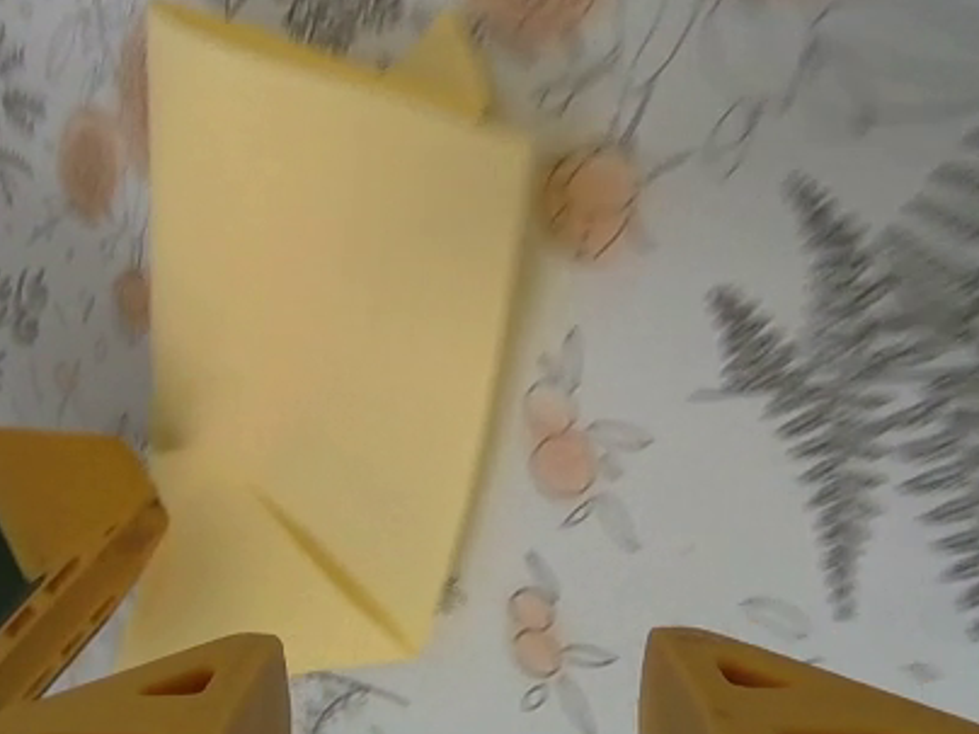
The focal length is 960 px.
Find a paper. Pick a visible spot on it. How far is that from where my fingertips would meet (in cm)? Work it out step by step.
Where the fingertips would meet: pixel (466, 680), depth ≈ 9.4 cm
Paper: pixel (325, 311), depth ≈ 18.1 cm
Ahead = object depth − fingertip depth = 18.1 − 9.4 = 8.7 cm
Right of the fingertips ≈ -2.6 cm
Down from the fingertips ≈ -3.8 cm
Total distance = √(ahead² + right² + down²) = √(8.7² + (-2.6)² + (-3.8)²) = 9.8 cm
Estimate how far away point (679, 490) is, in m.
0.148
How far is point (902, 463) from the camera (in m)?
0.125
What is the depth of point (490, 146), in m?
0.155
